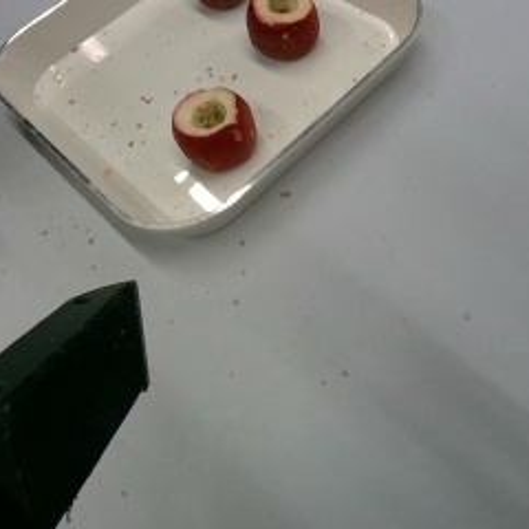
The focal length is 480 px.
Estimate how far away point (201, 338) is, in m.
0.162
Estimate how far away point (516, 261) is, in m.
0.160
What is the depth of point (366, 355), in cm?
15.2
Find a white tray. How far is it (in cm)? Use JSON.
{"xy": [98, 69], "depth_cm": 22.3}
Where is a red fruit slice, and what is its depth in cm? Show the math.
Pixel: (212, 117)
Edge pixels: (201, 92), (227, 169)
Size in pixels = √((227 − 201)² + (169 − 92)²) = 81 px
Physical size ≈ 3.1 cm
Distance = focal length × physical size / size in pixels = 480 × 3.1 / 81 = 18.4 cm
